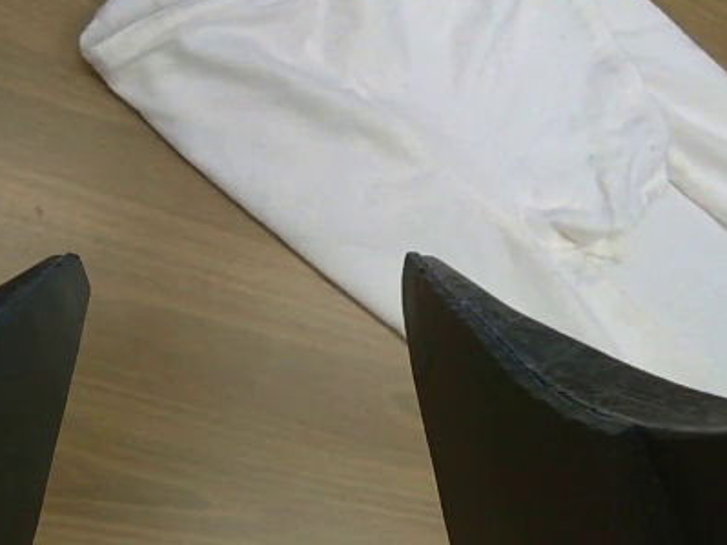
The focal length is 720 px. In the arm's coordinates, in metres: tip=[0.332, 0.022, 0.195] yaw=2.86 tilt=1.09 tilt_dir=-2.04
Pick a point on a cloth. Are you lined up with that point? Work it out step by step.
Cloth: at (401, 62)
Where the gripper would land if lowered straight down: (123, 293)
Error right in the picture ≈ 0.138 m
Error up in the picture ≈ 0.120 m
Picture right, in the arm's axes = (cos(yaw), sin(yaw)) = (cos(2.86), sin(2.86)) = (-0.961, 0.278)
Picture up, in the arm's axes = (-sin(yaw), cos(yaw)) = (-0.278, -0.961)
Move = error right · picture right + error up · picture up = 0.138 · (-0.961, 0.278) + 0.120 · (-0.278, -0.961) = (-0.166, -0.077) m
Goal = tip + move = (0.332, 0.022) + (-0.166, -0.077) = (0.166, -0.055) m
Length of the move = √((-0.166)² + (-0.077)²) = 0.183 m
Lined up (within 0.02 m)? 0.183 ≥ 0.02, so no
